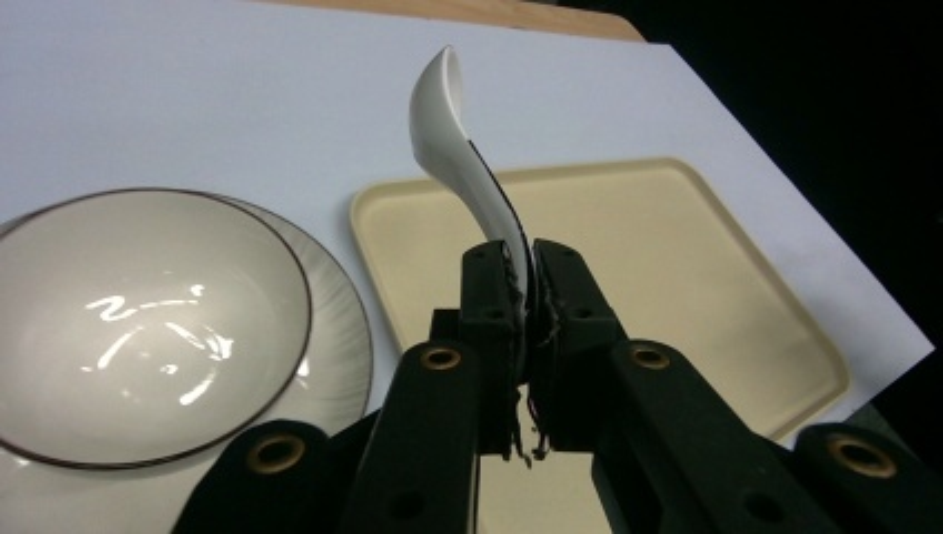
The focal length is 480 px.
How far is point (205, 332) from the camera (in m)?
0.23
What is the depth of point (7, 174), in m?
0.25
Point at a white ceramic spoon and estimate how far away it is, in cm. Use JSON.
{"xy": [445, 154], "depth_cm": 12.5}
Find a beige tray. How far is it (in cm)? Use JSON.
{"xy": [699, 294], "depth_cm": 41.2}
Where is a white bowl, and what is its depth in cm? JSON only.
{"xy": [154, 297], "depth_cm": 22.2}
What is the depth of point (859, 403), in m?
0.41
